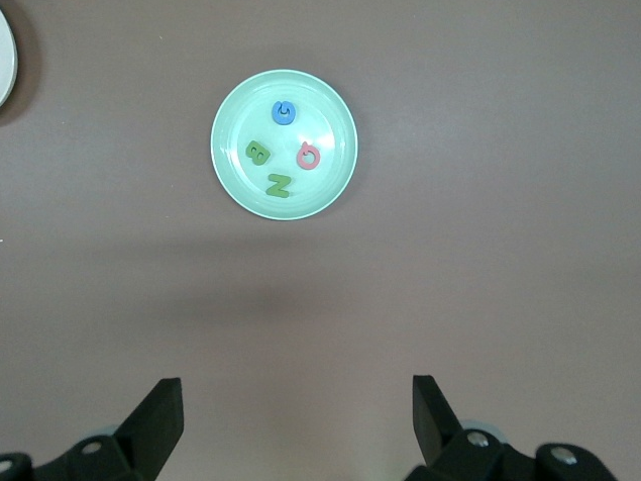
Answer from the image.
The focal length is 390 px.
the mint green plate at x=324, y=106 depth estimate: 53.1 cm
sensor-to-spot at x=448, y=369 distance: 59.1 cm
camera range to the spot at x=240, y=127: 54.0 cm
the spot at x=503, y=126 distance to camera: 53.5 cm
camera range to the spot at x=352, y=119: 54.0 cm
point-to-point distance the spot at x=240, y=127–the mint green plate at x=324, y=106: 11.9 cm
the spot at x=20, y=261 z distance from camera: 58.4 cm
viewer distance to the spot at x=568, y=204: 54.9 cm
